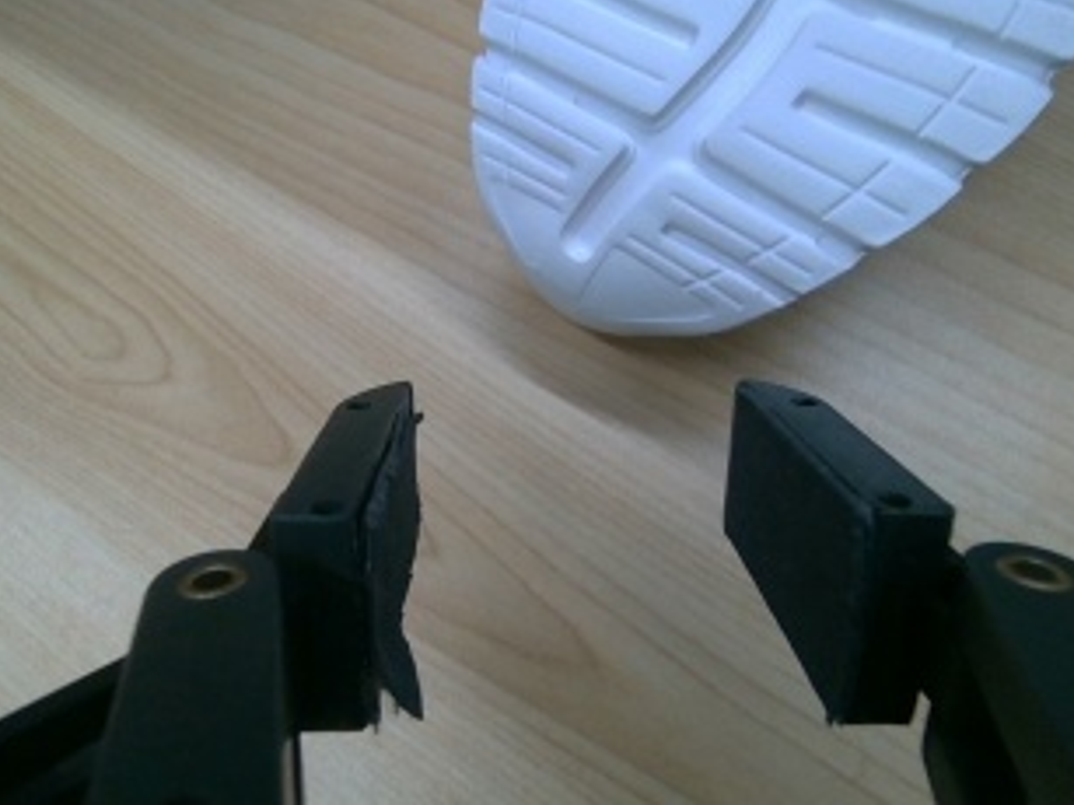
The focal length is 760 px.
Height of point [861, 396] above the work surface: 0.0 centimetres.
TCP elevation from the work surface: 5.4 centimetres.
